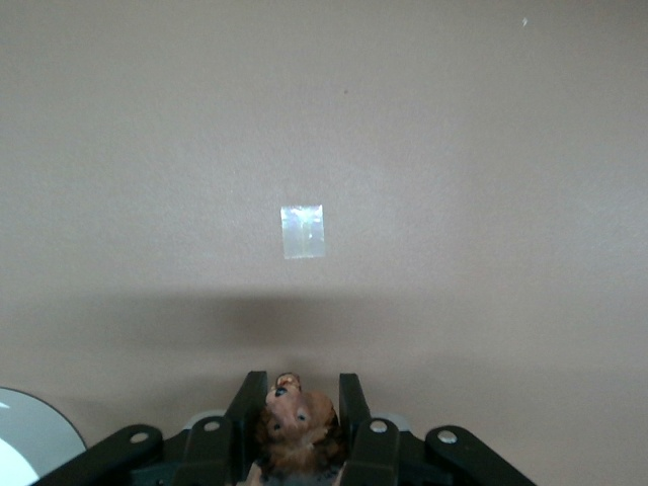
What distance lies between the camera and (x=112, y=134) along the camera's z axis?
214 mm

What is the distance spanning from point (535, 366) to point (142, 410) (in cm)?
23.2

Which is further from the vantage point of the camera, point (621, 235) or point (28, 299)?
point (621, 235)

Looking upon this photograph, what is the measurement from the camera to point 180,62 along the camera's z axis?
0.219 metres

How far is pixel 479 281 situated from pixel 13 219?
0.864 feet

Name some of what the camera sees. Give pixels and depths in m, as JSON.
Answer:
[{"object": "white round stand", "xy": [31, 440], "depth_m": 0.186}, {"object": "lion statue", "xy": [298, 424], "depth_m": 0.128}]

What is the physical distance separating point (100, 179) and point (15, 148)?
1.80 inches

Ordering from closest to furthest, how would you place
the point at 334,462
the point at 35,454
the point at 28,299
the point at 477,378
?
the point at 334,462 → the point at 35,454 → the point at 28,299 → the point at 477,378

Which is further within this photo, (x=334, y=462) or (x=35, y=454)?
(x=35, y=454)

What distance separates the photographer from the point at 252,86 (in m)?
0.224

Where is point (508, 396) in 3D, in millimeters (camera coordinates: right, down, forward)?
(111, 91, 239)

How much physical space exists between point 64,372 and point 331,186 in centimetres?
17.7

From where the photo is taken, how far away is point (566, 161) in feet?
0.810

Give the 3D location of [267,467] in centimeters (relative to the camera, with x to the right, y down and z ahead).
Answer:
(-1.9, 7.0, 12.4)

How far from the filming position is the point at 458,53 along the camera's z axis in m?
0.239

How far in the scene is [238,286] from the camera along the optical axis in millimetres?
220

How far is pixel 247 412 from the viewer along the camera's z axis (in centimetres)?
13.0

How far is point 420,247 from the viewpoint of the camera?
9.20 inches
